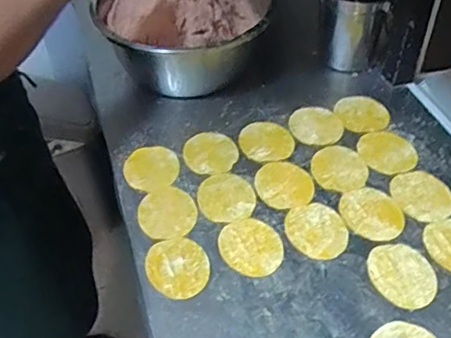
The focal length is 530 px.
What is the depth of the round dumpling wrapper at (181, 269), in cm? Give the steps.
Endpoints: (144, 269), (210, 269)
Real size ≈ 7.8 cm
Size in pixels = 210 − 144 = 66 px
Distance = focal length × real size / size in pixels = 530 × 7.8 / 66 = 62.6 cm
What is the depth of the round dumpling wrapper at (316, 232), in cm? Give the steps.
Endpoints: (284, 232), (348, 232)
Real size ≈ 8.0 cm
Size in pixels = 348 − 284 = 64 px
Distance = focal length × real size / size in pixels = 530 × 8.0 / 64 = 66.2 cm
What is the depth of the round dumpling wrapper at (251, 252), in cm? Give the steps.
Endpoints: (218, 247), (283, 247)
Real size ≈ 8.0 cm
Size in pixels = 283 − 218 = 65 px
Distance = focal length × real size / size in pixels = 530 × 8.0 / 65 = 65.2 cm
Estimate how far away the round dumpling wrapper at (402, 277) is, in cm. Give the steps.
Endpoints: (368, 276), (436, 276)
Real size ≈ 8.0 cm
Size in pixels = 436 − 368 = 68 px
Distance = focal length × real size / size in pixels = 530 × 8.0 / 68 = 62.4 cm
